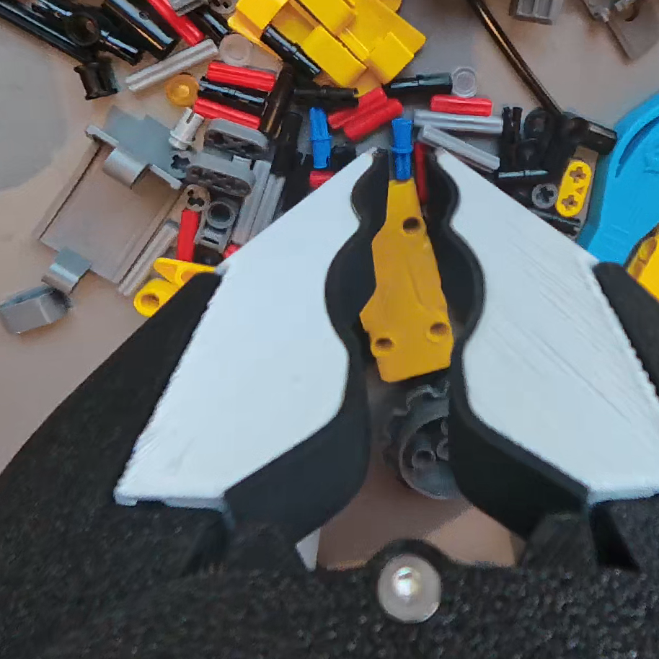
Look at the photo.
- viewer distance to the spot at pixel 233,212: 6 in
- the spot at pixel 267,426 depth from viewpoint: 3 in
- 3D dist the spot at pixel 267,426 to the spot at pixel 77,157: 4 in
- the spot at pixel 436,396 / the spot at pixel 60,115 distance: 5 in
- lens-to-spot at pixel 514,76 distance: 5 in
